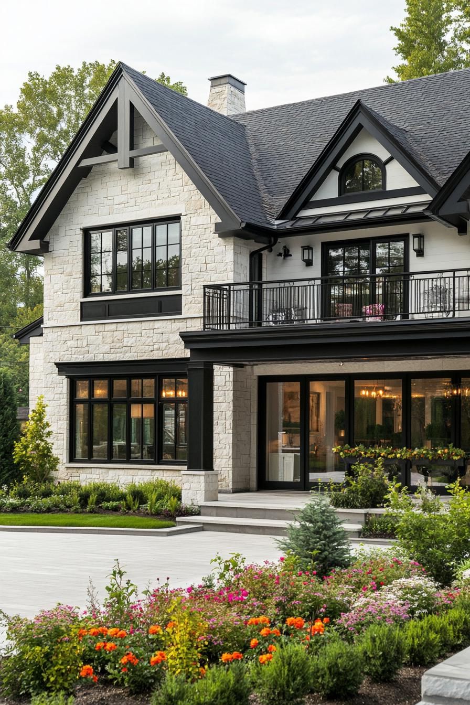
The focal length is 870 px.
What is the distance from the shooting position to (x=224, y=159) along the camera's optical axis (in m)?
20.4

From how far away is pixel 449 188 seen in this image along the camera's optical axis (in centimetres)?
1620

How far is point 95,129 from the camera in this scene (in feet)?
66.0

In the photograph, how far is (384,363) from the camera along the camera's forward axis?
59.7ft

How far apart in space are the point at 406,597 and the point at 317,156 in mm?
15870

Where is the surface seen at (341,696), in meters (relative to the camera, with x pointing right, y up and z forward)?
(0.68, -2.20, 5.59)

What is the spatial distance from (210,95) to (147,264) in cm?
738

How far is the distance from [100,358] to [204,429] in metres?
4.50

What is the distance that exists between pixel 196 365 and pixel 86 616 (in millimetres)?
10693

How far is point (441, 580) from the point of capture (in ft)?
27.2

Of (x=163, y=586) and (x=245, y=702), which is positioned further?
(x=163, y=586)

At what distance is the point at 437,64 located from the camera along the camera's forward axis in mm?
34562

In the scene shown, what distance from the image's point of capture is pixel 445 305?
54.1ft

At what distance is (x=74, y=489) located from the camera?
62.1 feet

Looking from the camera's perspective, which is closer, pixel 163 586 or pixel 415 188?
pixel 163 586

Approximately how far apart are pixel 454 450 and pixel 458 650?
1030 centimetres

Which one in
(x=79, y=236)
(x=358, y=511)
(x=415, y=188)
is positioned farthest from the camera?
(x=79, y=236)

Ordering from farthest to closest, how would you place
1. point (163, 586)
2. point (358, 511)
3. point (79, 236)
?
point (79, 236) → point (358, 511) → point (163, 586)

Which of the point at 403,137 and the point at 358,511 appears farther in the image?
the point at 403,137

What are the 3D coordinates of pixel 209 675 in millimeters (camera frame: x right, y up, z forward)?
(-152, -1925, 5207)

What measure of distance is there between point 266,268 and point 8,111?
86.3ft

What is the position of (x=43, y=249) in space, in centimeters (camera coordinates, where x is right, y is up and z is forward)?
(-472, 253, 2156)

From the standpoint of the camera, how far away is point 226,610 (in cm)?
667
